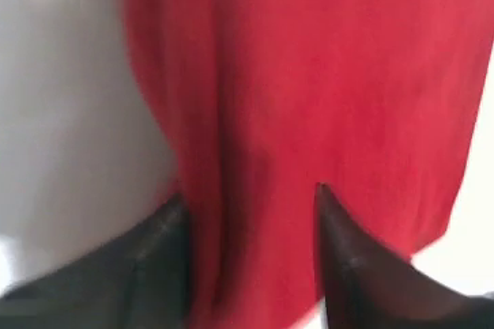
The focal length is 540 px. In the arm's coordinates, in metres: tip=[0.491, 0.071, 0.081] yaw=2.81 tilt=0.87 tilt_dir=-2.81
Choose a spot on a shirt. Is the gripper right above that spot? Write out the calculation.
Shirt: pixel (317, 33)
Going straight down, the gripper lands at: (180, 151)
Offset right in the picture ≈ 0.066 m
Offset up in the picture ≈ 0.029 m
Picture right, in the arm's axes = (cos(yaw), sin(yaw)) = (cos(2.81), sin(2.81)) = (-0.946, 0.326)
Picture up, in the arm's axes = (-sin(yaw), cos(yaw)) = (-0.326, -0.946)
Move = offset right * picture right + offset up * picture up = 0.066 * (-0.946, 0.326) + 0.029 * (-0.326, -0.946) = (-0.072, -0.006) m
Target = tip + move = (0.491, 0.071) + (-0.072, -0.006) = (0.419, 0.065) m
Distance to move = sqrt((-0.072)^2 + (-0.006)^2) = 0.072 m
Lined up (within 0.02 m)? 0.072 >= 0.02, so no
